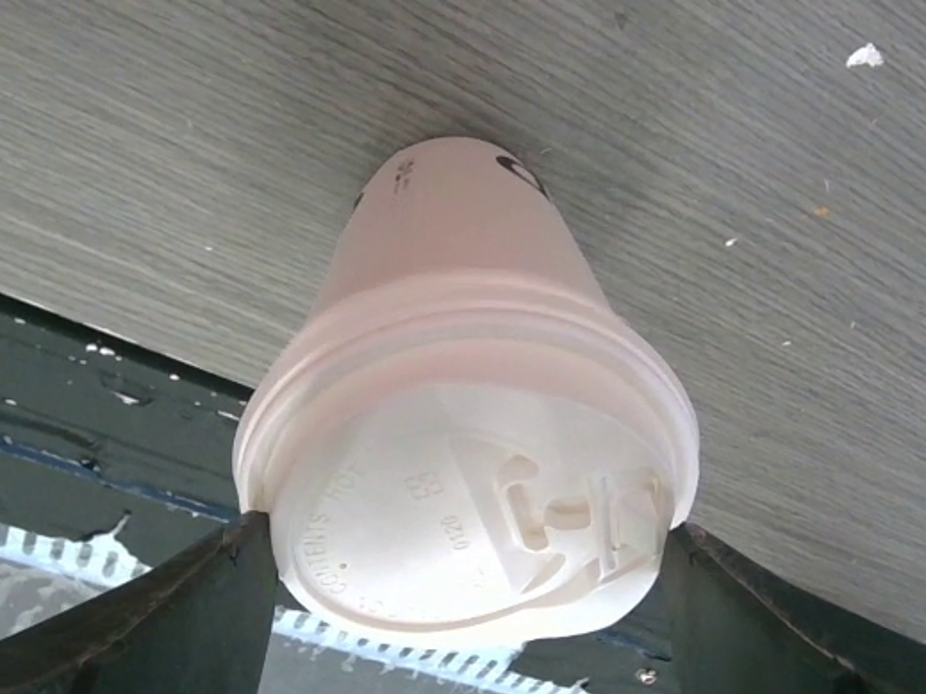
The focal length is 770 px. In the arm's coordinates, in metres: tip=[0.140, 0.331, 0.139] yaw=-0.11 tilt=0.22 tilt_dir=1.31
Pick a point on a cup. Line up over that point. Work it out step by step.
Cup: at (464, 454)
Spot straight below the gripper: (469, 531)
Offset right in the picture ≈ -0.001 m
Offset up in the picture ≈ 0.023 m
Picture right, in the arm's axes = (cos(yaw), sin(yaw)) = (cos(-0.11), sin(-0.11)) = (0.994, -0.110)
Picture up, in the arm's axes = (-sin(yaw), cos(yaw)) = (0.110, 0.994)
Move = offset right × picture right + offset up × picture up = -0.001 × (0.994, -0.110) + 0.023 × (0.110, 0.994) = (0.002, 0.023) m
New position = tip + move = (0.140, 0.331) + (0.002, 0.023) = (0.142, 0.354) m
Length of the move = √(0.002² + 0.023²) = 0.023 m
Lined up before moving (within 0.02 m)? 0.023 ≥ 0.02, so no
